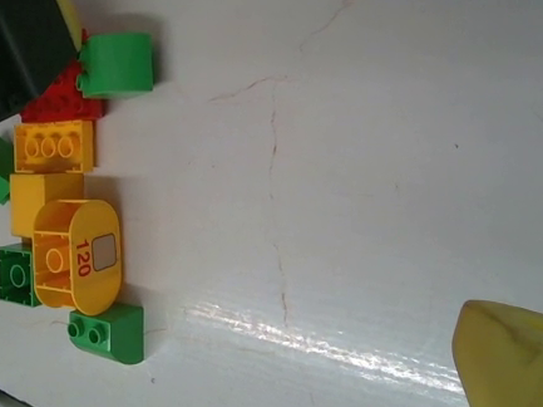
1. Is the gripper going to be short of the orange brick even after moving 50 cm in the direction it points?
No.
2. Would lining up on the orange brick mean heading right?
No.
